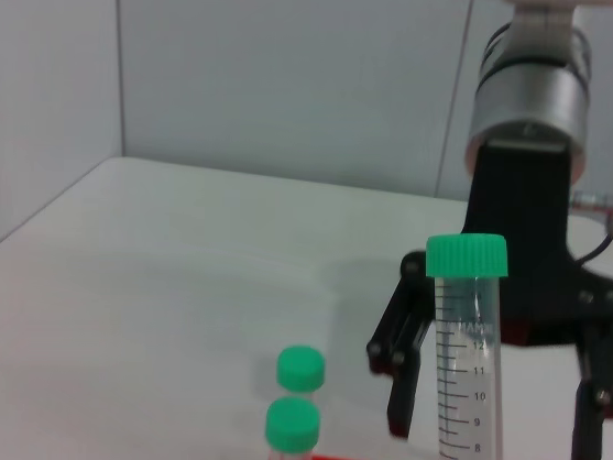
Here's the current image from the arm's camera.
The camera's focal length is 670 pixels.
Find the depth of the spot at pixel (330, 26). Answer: 71.3 centimeters
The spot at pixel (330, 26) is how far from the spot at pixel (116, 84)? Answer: 24.7 centimeters
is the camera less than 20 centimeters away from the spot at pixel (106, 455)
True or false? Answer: false
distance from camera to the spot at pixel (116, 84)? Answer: 75.1 centimeters
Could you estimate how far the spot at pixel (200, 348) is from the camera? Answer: 47.5 centimeters
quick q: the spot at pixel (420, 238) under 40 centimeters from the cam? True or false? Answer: false
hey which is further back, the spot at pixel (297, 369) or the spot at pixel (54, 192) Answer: the spot at pixel (54, 192)
